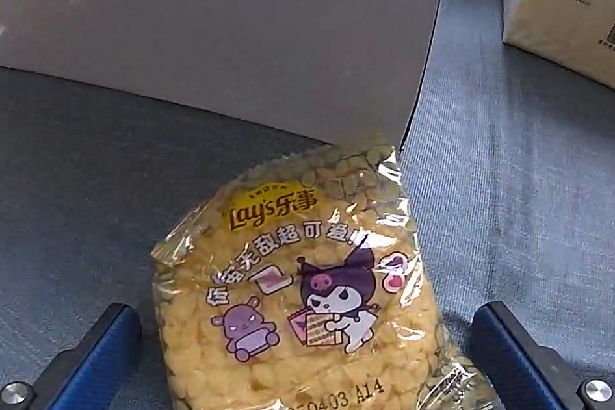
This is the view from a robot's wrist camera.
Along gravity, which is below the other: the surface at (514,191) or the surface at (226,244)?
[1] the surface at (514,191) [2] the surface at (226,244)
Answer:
[1] the surface at (514,191)
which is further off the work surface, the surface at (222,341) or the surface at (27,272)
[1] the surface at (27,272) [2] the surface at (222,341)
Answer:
[2] the surface at (222,341)
